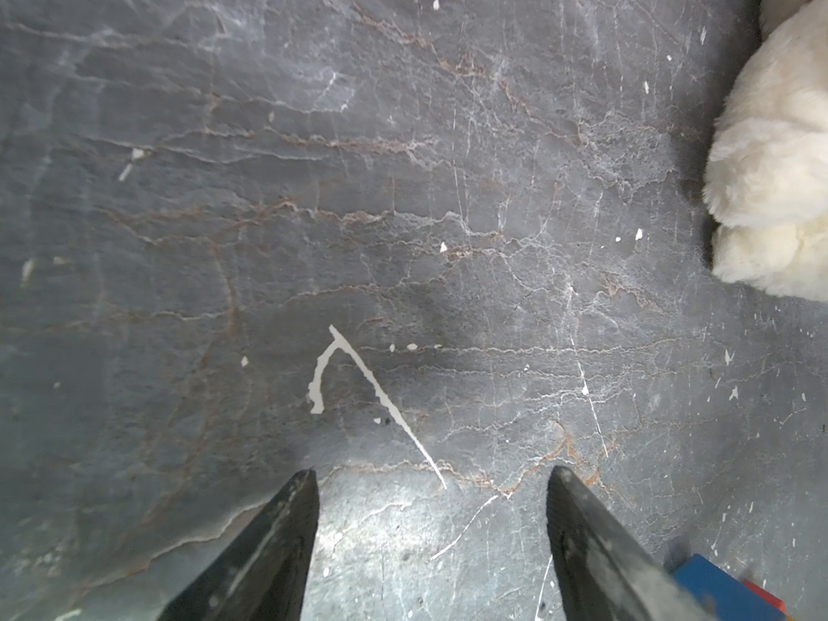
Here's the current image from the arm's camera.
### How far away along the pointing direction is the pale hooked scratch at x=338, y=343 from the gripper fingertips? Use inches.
1.2 inches

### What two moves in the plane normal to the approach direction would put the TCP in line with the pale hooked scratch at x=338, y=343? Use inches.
Left: 1.2 inches and up: 1.0 inches

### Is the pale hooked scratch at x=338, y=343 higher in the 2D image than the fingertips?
Yes

